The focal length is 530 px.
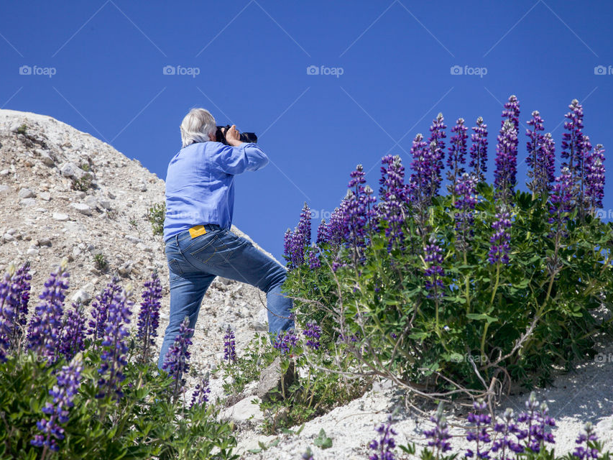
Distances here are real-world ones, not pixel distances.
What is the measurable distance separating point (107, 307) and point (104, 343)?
120 cm

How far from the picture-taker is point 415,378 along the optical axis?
4621 mm

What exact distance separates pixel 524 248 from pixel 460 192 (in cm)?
67

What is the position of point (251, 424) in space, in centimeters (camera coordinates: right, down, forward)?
(-54, 191, 522)

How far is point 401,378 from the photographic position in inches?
185

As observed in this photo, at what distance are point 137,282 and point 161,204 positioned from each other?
3837mm

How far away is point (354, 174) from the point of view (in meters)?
4.44

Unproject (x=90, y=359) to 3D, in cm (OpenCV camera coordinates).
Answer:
(-152, 91, 374)

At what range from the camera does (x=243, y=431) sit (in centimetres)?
508

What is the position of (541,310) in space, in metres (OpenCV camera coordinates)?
(1.78, 0.61, 3.99)

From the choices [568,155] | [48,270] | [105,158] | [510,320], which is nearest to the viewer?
[510,320]

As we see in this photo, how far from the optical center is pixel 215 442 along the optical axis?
3789 mm

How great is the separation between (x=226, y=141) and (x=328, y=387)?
366 cm

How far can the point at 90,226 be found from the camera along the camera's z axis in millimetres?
12146

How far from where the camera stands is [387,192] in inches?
171

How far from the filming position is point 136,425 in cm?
385

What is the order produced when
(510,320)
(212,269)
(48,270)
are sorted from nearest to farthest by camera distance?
(510,320)
(212,269)
(48,270)

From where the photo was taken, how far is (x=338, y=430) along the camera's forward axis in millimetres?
4416

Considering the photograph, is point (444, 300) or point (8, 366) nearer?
point (8, 366)

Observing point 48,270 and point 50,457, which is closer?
point 50,457

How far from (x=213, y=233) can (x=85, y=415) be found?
3264 mm

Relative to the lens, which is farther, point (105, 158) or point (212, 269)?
point (105, 158)

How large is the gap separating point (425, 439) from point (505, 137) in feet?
8.23
